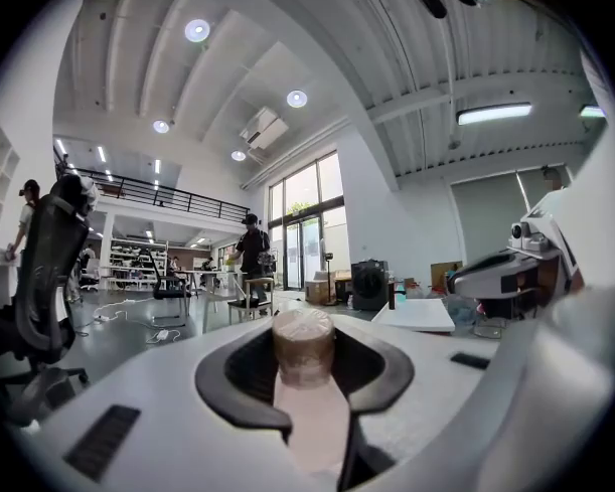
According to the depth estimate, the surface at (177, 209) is 14ft from the camera.
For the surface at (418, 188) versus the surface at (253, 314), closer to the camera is the surface at (253, 314).
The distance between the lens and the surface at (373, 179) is 11ft.
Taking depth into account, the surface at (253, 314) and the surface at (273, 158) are 20ft apart.
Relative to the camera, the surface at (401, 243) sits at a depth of 10ft.
